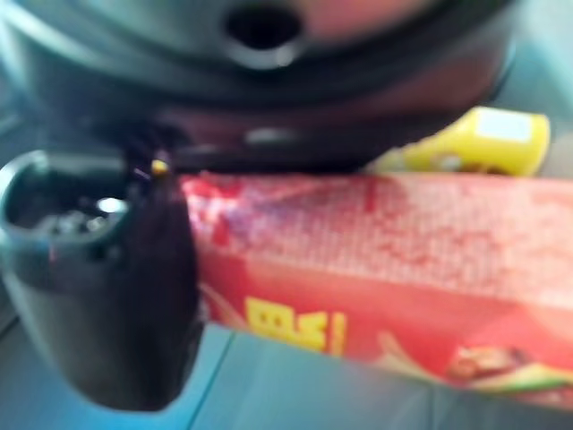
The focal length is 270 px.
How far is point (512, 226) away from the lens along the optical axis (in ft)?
0.209

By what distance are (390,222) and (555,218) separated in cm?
3.7

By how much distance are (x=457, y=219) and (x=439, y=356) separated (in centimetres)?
3.4

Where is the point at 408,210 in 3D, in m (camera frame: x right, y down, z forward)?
(0.031, -0.003, 0.068)

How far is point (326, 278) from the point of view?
65mm

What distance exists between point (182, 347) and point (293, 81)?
70 millimetres

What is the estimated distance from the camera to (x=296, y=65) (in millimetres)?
43

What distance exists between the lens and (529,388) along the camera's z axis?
63mm

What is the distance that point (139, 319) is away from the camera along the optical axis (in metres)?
0.058

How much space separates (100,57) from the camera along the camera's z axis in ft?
0.128

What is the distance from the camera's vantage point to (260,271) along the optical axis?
0.223 feet

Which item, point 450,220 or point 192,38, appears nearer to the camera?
point 192,38

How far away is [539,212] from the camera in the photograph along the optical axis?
64 mm

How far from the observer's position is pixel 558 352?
6.0cm

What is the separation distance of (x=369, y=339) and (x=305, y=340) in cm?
1.7

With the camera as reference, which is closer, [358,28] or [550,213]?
[358,28]

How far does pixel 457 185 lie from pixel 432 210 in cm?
1.1

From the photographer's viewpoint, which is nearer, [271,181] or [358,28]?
[358,28]

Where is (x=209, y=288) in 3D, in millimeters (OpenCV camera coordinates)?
(-21, 18, 74)

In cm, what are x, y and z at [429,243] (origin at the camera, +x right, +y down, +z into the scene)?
(3.4, 0.5, 6.4)
